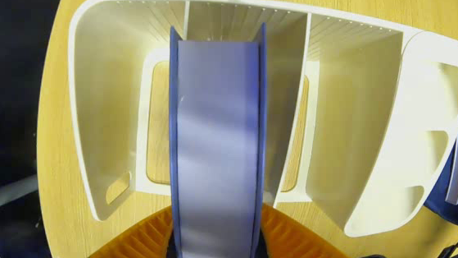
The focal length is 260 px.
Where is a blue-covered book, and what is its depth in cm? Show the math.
Location: (216, 160)
Edges: (169, 173), (263, 174)
Apparent span = √((263 − 169)² + (174 − 173)²) = 94 px
True span ≈ 3.9 cm
Distance = focal length × true span ÷ apparent span = 260 × 3.9 ÷ 94 = 10.8 cm
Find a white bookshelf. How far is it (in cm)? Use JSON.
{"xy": [393, 127], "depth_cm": 18.1}
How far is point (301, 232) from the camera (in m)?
0.104
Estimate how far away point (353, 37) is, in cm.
19.8
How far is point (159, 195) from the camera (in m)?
0.345
